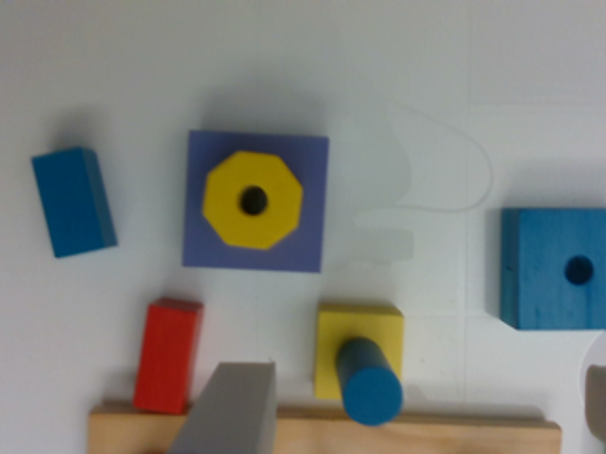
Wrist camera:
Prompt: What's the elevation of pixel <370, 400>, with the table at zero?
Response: 9.1 centimeters

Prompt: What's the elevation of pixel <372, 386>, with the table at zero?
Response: 9.1 centimeters

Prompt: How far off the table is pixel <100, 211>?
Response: 1.7 centimeters

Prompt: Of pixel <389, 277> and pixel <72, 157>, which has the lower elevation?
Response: pixel <389, 277>

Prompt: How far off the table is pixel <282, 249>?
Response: 2.9 centimeters

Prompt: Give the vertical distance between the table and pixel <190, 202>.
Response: 2.8 centimeters

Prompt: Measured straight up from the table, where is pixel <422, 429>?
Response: 1.8 centimeters

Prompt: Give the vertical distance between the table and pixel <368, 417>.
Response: 9.1 centimeters

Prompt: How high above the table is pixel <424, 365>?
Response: 0.0 centimeters

